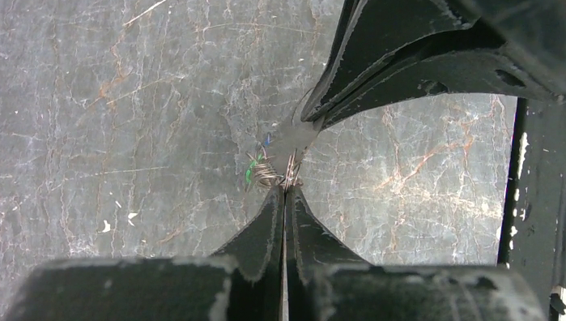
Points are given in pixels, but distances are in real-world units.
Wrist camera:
The Euclidean distance from pixel (375, 254) to pixel (546, 112) measures 21.7 cm.
Pixel (394, 55) lies at a distance from pixel (240, 60) of about 26.4 cm.
The segment joining pixel (330, 67) and pixel (33, 90) has a length of 34.0 cm.
Looking through the camera, pixel (33, 90) is about 35.8 cm away.
Measured from the camera, pixel (375, 254) is 31.2 cm away.
Between pixel (330, 67) and pixel (546, 112), the lens is nearest to pixel (330, 67).
In this image, the depth of pixel (394, 55) is roughly 11.1 cm.
Looking through the camera, pixel (240, 60) is about 35.5 cm away.
